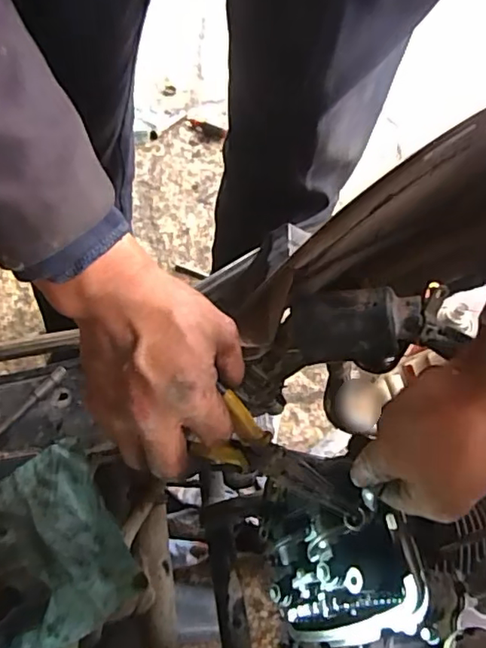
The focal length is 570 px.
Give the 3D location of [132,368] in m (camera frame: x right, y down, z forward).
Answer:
(-0.060, 0.025, 0.305)

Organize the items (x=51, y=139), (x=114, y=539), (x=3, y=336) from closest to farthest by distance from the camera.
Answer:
1. (x=51, y=139)
2. (x=114, y=539)
3. (x=3, y=336)

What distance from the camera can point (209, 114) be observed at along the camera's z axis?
1.324m

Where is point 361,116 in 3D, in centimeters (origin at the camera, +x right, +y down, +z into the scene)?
(10.2, -17.9, 52.3)

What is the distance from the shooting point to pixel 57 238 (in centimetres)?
28.3

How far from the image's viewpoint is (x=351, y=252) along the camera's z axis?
0.454 metres

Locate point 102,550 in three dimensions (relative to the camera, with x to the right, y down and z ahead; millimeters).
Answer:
(-116, 188, 451)

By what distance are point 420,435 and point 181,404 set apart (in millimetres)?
121

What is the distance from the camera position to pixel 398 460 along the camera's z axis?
0.295 meters

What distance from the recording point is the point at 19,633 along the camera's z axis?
387 millimetres

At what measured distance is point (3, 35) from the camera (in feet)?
0.874

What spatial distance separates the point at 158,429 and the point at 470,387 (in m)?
0.159

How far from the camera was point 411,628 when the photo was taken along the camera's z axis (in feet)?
1.096

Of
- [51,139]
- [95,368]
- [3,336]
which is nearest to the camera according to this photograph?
[51,139]

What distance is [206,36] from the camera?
1.494m

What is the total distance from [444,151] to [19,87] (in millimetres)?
230

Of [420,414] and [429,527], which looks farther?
[429,527]

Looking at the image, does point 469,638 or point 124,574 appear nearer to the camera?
point 469,638

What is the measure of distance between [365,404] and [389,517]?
0.233m

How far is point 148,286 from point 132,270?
1.2 cm

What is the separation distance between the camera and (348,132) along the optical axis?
517mm

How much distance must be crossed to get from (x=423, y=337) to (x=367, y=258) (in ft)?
0.276

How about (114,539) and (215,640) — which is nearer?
(114,539)
